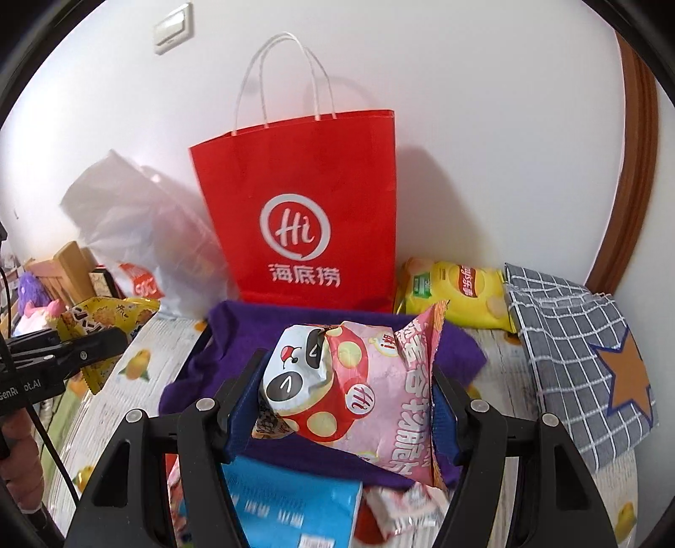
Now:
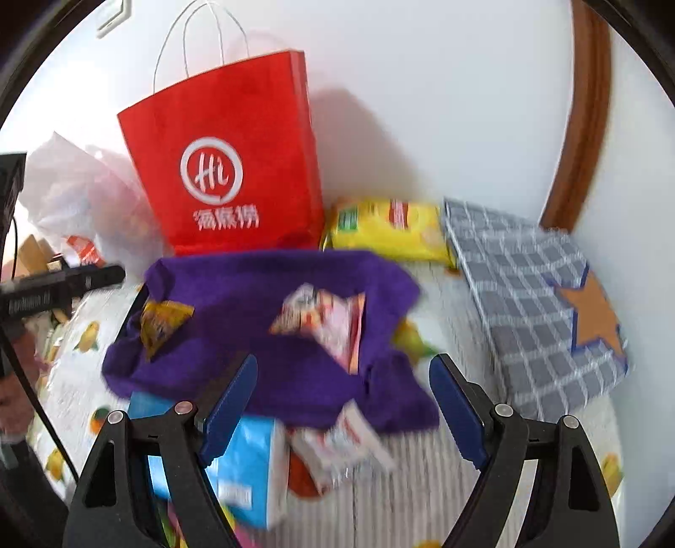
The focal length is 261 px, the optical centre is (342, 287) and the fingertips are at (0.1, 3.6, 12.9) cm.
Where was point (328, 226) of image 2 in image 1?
[402, 290]
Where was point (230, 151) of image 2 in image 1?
[318, 210]
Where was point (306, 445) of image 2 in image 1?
[380, 501]
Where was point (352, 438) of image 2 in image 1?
[426, 496]
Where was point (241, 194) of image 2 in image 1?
[325, 255]
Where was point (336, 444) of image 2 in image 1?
[412, 501]
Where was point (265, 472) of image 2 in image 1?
[349, 527]
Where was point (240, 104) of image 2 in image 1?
[331, 162]
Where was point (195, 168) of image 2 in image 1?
[277, 222]
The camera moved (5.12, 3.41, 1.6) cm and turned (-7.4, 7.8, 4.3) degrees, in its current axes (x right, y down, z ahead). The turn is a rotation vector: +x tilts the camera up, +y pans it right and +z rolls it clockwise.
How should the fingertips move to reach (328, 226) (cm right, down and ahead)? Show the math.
Match in image 1: (402, 290)
Lens distortion: small
With the camera's turn undone = (402, 290) rotated by (7.4, -7.8, -4.3) degrees = (365, 253)
Disparity in x = 365 - 328 = 37 px
Pixels from centre = 365 - 342 = 23 px
Depth = (focal length * move right - pixels from centre * move ahead) / disparity = (261 * 5.12 - 23 * 1.6) / 37 = (1336.32 - 36.8) / 37 = 1299.52 / 37 = 35.1 cm
Right of the camera ~ -2.0 cm
Down from the camera ~ -8.3 cm
Offset = (right, down, depth) - fingertips = (-2.0, -8.3, 35.1) - (0.1, 3.6, 12.9) = (-2.1, -11.9, 22.2) cm
Would the fingertips close on that exact spot? no
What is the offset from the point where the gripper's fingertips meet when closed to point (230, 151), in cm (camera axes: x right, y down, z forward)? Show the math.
Match in image 1: (318, 210)
Lens distortion: too large to triangulate
Estimated depth ~ 22.7 cm
Right of the camera ~ -11.8 cm
Down from the camera ~ -14.2 cm
Offset = (right, down, depth) - fingertips = (-11.8, -14.2, 22.7) - (0.1, 3.6, 12.9) = (-11.9, -17.8, 9.8) cm
Would the fingertips close on that exact spot? no
